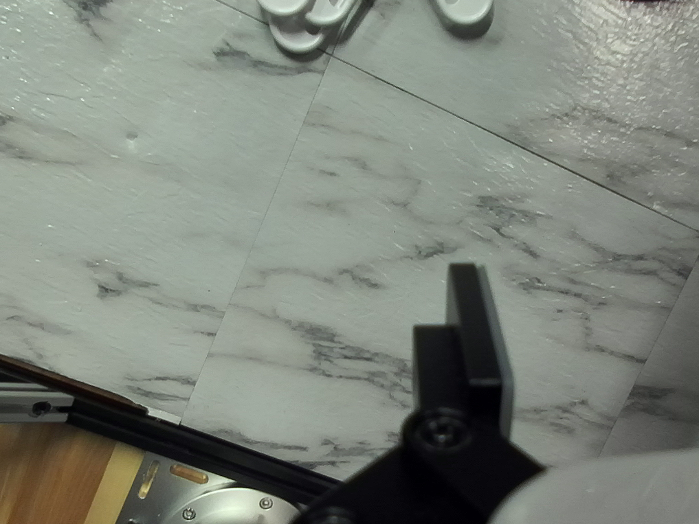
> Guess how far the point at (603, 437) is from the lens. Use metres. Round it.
Depth: 0.56 metres.
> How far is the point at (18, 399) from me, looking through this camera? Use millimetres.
476 millimetres, roughly.
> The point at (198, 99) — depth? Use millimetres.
Roughly 494 millimetres from the viewpoint.
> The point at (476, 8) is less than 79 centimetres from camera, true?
yes
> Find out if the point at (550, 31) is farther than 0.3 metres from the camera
yes
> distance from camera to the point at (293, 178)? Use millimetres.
The depth is 508 millimetres.
